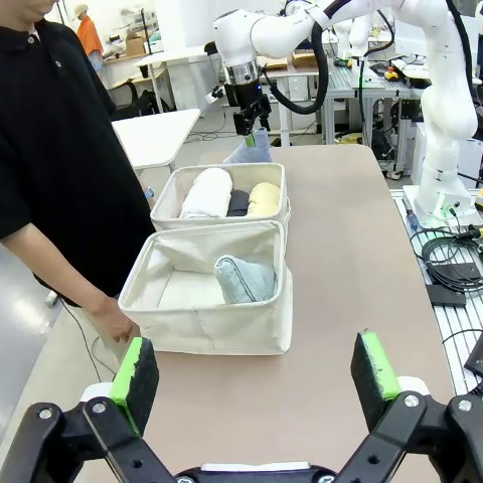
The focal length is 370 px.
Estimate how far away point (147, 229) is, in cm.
93.7
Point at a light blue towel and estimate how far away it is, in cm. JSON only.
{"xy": [248, 282], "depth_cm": 55.6}
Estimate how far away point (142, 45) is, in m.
3.480
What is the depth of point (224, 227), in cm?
71.6
